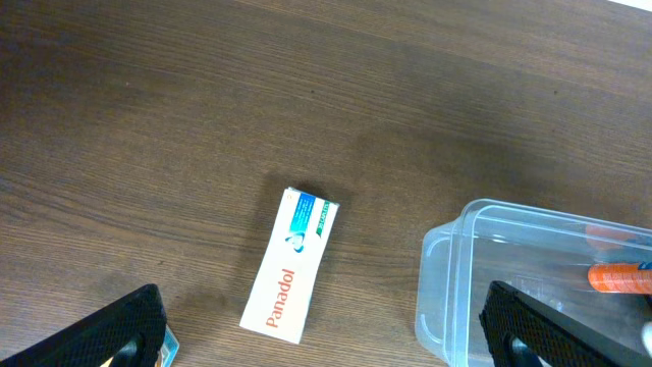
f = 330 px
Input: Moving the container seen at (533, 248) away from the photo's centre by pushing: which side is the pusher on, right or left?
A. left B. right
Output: A
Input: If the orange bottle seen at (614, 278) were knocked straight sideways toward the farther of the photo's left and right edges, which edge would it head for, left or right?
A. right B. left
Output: B
